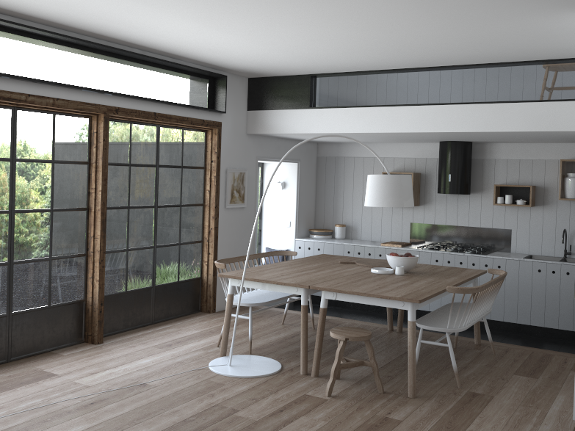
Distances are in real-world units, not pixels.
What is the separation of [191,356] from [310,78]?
11.6ft

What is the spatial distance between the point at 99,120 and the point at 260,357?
2.65 meters

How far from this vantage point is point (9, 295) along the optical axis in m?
5.45

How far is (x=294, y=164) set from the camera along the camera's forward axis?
9252 mm

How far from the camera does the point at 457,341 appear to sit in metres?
6.45

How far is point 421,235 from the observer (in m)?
8.93

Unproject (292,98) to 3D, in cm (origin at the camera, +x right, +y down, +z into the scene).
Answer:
(6, -140, 770)

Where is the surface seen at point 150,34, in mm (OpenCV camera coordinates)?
(-1208, -1589, 5609)

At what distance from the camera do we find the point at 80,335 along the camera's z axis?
6.15 m

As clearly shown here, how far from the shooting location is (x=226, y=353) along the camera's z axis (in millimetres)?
5989

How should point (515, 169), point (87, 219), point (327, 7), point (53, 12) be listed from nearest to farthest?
point (327, 7)
point (53, 12)
point (87, 219)
point (515, 169)

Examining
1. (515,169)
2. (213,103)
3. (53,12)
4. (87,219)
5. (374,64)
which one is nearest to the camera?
(53,12)

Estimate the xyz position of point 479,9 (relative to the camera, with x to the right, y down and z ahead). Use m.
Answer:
(1.34, -1.44, 4.48)

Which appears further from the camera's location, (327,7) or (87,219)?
(87,219)

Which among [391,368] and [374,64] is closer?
[391,368]

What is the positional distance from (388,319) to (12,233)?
391cm

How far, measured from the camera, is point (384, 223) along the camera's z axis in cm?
920

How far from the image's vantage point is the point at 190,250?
7484 mm

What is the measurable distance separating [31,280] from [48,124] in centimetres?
137

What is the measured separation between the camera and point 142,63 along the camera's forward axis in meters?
6.56

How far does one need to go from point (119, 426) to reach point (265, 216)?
5539 millimetres

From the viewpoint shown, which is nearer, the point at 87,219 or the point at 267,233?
the point at 87,219

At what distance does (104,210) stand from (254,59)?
2.19m
